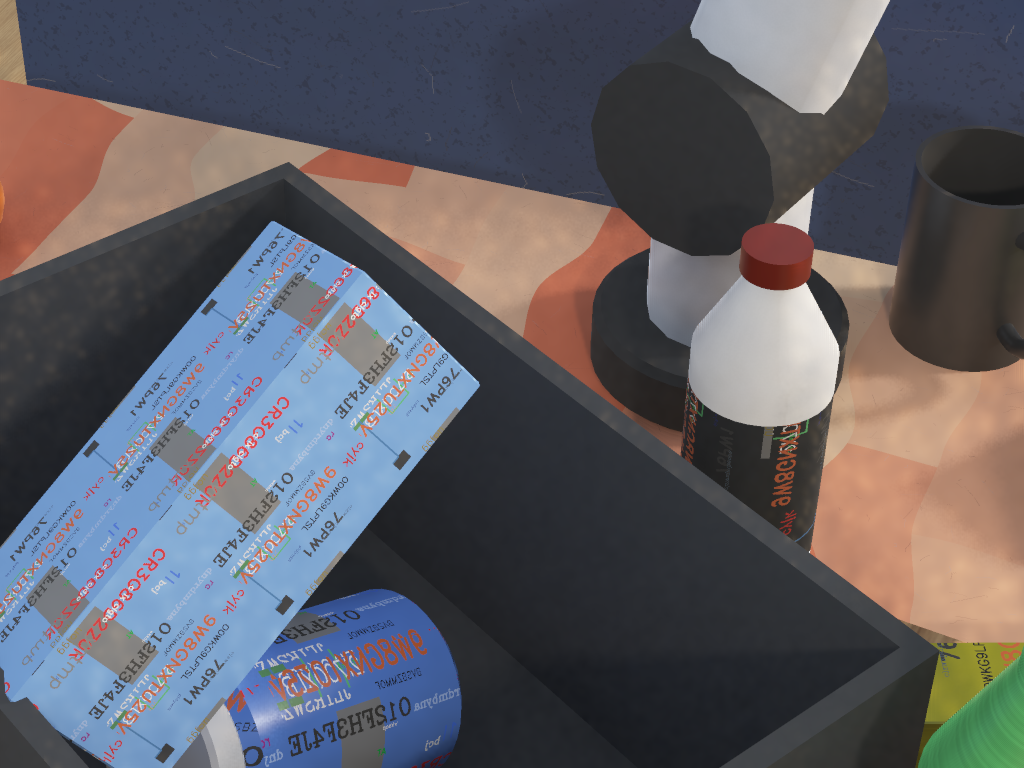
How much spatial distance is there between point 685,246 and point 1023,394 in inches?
8.38

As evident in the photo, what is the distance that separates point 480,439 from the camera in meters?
0.905

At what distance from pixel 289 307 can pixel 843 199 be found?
0.679 metres

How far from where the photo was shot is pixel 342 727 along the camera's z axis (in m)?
0.823

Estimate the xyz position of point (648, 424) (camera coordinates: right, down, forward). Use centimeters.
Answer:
(6.8, 2.0, 109.1)

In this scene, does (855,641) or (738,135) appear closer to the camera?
(855,641)

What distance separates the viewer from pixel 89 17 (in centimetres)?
146.2

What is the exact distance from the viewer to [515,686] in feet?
3.103

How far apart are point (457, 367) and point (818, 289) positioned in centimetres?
40.2

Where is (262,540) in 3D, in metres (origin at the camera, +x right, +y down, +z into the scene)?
(-0.085, 0.053, 0.743)

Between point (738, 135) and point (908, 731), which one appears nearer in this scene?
point (908, 731)

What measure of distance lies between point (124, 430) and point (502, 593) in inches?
9.36

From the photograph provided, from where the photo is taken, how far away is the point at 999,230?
1.073 metres

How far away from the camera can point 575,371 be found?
1122 millimetres

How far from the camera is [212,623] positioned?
742 mm

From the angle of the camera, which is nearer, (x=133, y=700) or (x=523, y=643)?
(x=133, y=700)

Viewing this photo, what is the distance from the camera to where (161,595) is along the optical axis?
727mm

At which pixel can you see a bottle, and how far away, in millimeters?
(764, 384), 912 millimeters
